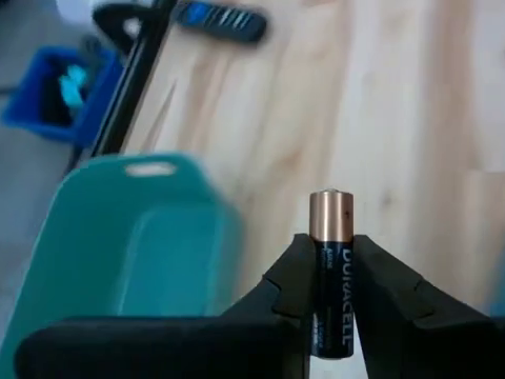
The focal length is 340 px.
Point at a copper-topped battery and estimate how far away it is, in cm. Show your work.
Pixel: (330, 273)
Endpoints: (331, 189), (332, 358)
Apparent size = √((332 - 331)² + (358 - 189)²) = 169 px
Actual size ≈ 4.9 cm
Depth = focal length · actual size / apparent size = 340 · 4.9 / 169 = 9.9 cm
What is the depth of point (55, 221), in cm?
26.9
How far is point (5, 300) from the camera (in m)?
1.60
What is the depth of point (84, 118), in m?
1.61
